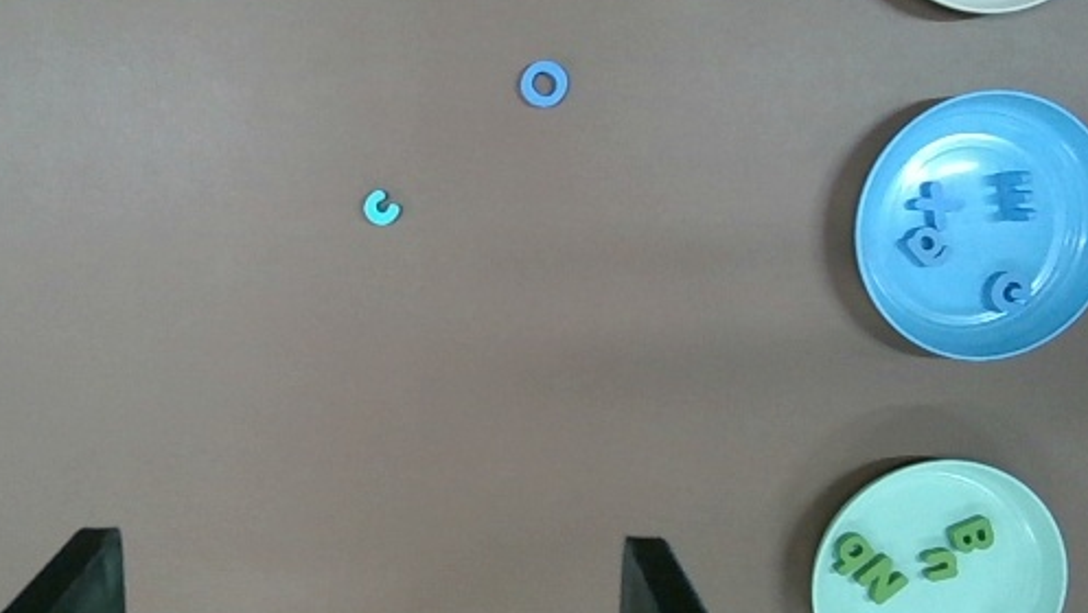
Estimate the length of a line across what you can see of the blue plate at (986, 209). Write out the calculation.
Real span ≈ 19.6 cm
Edge pixels: (988, 93), (988, 357)
Apparent span = 357 - 93 = 264 px
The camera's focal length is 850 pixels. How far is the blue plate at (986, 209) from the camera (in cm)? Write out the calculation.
Depth = focal length * real span / apparent span = 850 * 19.6 / 264 = 63.1 cm
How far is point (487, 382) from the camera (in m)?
0.64
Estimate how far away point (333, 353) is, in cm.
63.8
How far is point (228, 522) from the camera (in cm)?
64.9
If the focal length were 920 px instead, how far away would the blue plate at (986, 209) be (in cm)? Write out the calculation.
Depth = focal length * real span / apparent span = 920 * 19.6 / 264 = 68.3 cm
